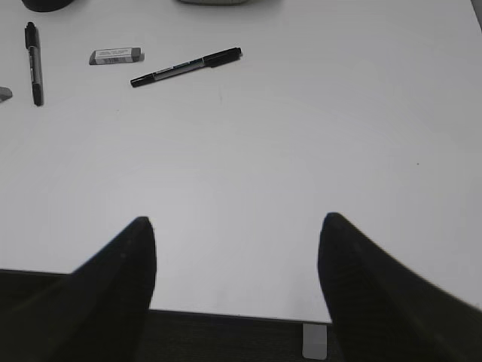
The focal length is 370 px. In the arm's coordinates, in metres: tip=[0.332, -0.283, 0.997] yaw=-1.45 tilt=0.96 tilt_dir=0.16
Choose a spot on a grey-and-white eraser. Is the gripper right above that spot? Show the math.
Grey-and-white eraser: at (123, 54)
Where the gripper would land: (248, 330)
Gap right in the image ≈ -0.143 m
Gap up in the image ≈ 0.308 m
Image right, in the arm's axes = (cos(yaw), sin(yaw)) = (cos(-1.45), sin(-1.45)) = (0.121, -0.993)
Image up, in the arm's axes = (-sin(yaw), cos(yaw)) = (0.993, 0.121)
Move = gap right × image right + gap up × image up = -0.143 × (0.121, -0.993) + 0.308 × (0.993, 0.121) = (0.289, 0.179) m
Goal = tip + move = (0.332, -0.283) + (0.289, 0.179) = (0.621, -0.104) m
Distance to move = √(0.289² + 0.179²) = 0.340 m
Lined up (within 0.02 m)? 0.340 ≥ 0.02, so no
